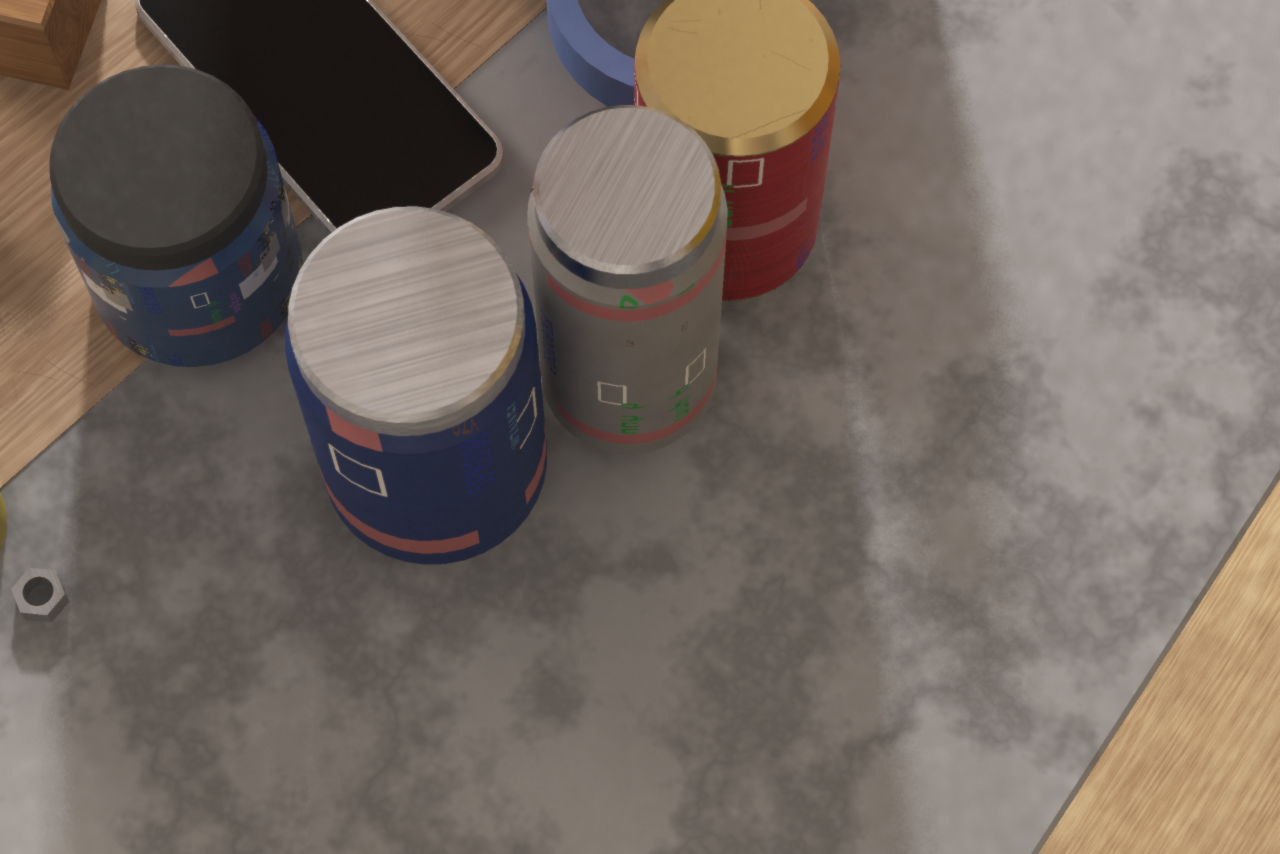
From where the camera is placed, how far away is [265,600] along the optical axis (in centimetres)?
93.3

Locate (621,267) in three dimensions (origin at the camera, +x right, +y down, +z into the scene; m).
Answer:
(-0.005, -0.047, 0.811)

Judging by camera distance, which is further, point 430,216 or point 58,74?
point 58,74

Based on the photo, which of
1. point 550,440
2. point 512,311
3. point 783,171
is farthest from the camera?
point 550,440

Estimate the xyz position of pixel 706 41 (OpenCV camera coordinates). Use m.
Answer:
(0.021, -0.123, 0.873)

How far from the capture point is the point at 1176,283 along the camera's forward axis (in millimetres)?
976

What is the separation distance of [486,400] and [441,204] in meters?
0.17

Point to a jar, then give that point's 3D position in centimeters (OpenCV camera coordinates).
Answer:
(628, 276), at (-0.3, -4.5, 81.3)

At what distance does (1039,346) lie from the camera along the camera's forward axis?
0.97 m

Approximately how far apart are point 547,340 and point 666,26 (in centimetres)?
10.9

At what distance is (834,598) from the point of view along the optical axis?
36.75 inches

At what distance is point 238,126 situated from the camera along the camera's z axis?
2.929 ft

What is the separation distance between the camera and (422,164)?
3.226 feet

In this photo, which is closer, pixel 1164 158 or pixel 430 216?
pixel 430 216

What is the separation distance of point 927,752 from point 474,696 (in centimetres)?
15.4

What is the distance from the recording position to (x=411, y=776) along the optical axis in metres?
0.91

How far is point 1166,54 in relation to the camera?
1.01 meters

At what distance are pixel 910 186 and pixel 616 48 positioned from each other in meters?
0.12
